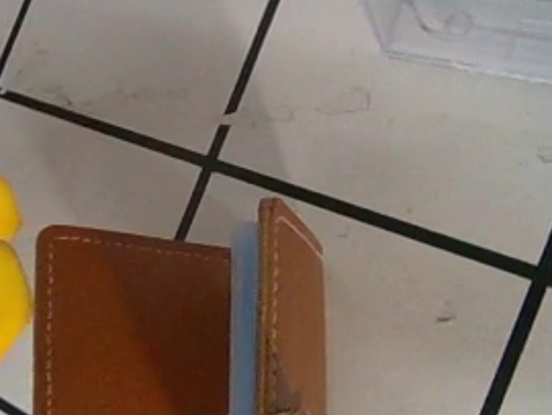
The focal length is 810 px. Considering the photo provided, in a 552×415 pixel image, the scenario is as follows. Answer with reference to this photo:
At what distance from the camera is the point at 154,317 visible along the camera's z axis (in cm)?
19.4

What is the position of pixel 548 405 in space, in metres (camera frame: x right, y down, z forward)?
(0.064, 0.047, 0.206)

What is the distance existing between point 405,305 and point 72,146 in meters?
0.125

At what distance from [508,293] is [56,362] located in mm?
115

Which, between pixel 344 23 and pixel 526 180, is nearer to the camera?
pixel 526 180

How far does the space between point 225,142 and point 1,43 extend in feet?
0.350

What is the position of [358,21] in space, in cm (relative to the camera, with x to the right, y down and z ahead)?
(2.4, -5.5, 24.5)

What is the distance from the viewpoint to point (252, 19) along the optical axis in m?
0.258

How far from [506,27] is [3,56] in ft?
0.579

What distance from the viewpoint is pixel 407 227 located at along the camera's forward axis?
0.227 m

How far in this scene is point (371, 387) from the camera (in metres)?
0.221

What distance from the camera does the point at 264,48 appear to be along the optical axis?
0.833ft

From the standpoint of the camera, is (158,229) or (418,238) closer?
(418,238)

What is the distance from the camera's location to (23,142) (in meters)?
0.281

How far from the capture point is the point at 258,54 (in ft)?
0.834

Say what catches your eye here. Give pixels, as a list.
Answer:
- brown covers (133,346)

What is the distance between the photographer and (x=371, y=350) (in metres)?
0.223
